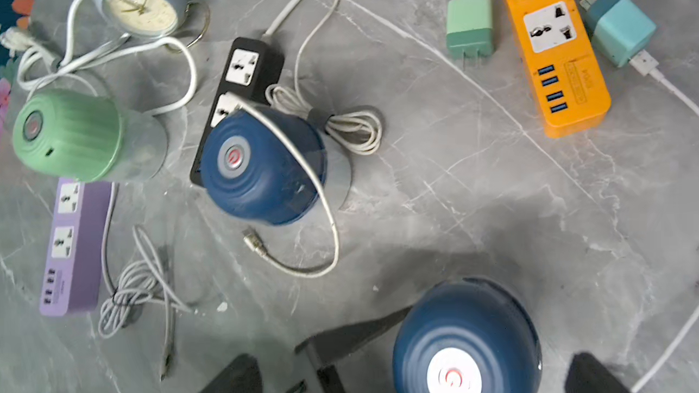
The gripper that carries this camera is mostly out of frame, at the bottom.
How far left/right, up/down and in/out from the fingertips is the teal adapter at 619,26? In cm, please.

Should be 16.1 centimetres to the right, 5.3 centimetres up and 22.9 centimetres forward.

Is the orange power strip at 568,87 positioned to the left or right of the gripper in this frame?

Going by the photo, right.

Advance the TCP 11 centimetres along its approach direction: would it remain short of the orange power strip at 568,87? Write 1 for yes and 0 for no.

1

